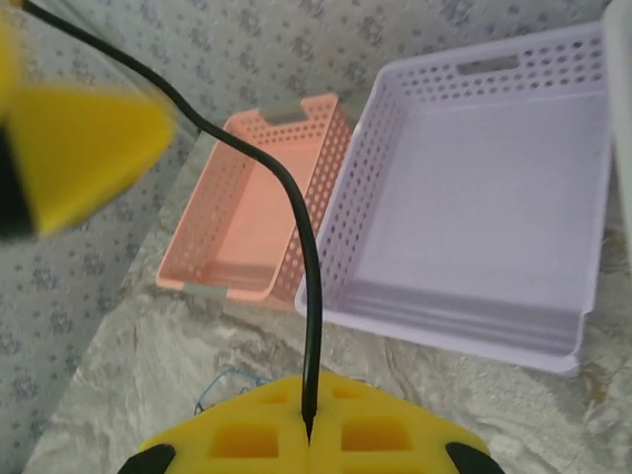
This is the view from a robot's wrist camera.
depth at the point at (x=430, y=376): 42.4 centimetres
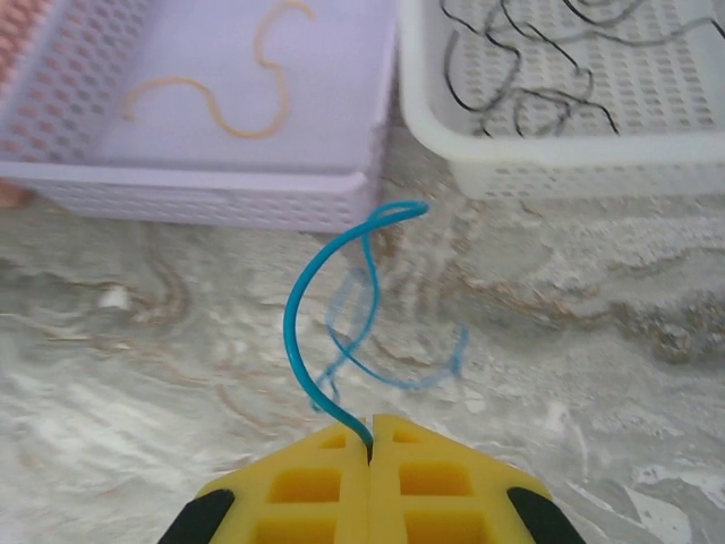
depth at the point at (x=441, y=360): 27.4 centimetres
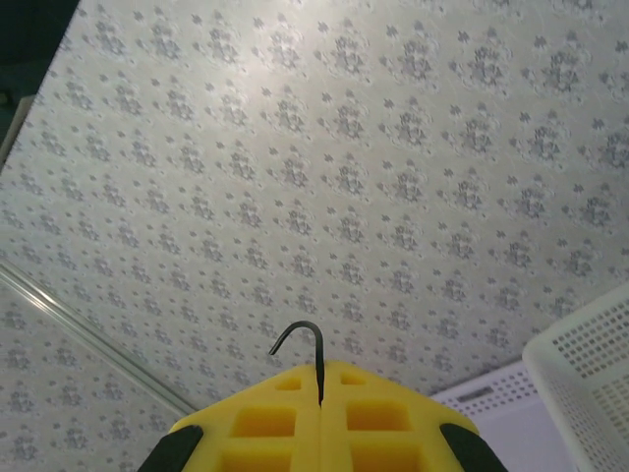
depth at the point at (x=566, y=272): 58.7 centimetres
